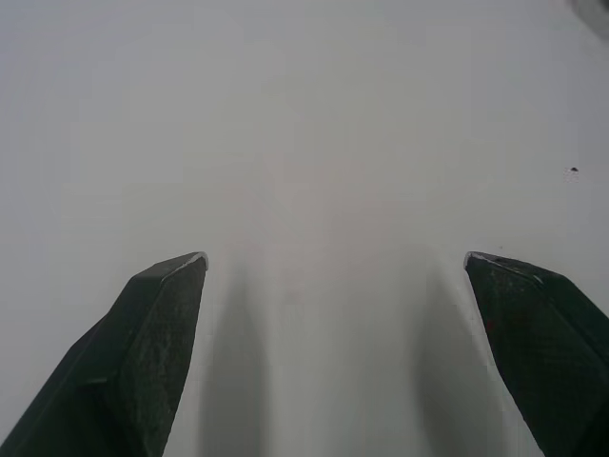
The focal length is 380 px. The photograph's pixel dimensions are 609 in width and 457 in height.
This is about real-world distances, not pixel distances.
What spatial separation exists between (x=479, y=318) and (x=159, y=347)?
0.090m

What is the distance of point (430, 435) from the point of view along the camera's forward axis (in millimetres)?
99

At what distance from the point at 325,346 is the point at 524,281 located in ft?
0.198

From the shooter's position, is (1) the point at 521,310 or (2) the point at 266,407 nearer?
(1) the point at 521,310

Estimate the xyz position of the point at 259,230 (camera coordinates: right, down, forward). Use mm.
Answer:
(-17, 0, 139)

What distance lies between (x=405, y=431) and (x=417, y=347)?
23mm

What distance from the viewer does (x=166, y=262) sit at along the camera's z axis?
9.0 centimetres

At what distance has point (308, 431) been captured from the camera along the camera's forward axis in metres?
0.103

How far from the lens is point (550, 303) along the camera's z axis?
68 mm

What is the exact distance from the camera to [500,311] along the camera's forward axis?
0.083 m

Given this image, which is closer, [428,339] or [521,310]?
[521,310]

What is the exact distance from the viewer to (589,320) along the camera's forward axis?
0.063 meters

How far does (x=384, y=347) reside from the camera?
0.112 metres

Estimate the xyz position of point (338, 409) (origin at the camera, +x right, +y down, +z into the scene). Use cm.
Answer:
(0.9, 5.0, 10.5)

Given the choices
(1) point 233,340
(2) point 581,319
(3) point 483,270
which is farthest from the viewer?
(1) point 233,340

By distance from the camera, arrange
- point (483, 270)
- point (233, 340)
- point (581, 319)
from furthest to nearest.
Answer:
point (233, 340)
point (483, 270)
point (581, 319)

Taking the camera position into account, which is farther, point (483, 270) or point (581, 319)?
point (483, 270)

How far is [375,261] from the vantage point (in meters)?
0.127

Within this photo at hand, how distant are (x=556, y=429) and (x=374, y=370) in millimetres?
50

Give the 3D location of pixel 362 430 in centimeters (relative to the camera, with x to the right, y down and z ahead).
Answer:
(1.5, 5.4, 10.1)

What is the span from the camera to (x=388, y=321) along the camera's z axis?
0.116 m

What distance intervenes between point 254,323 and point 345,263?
3.6 cm

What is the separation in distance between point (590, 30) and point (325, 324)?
191mm
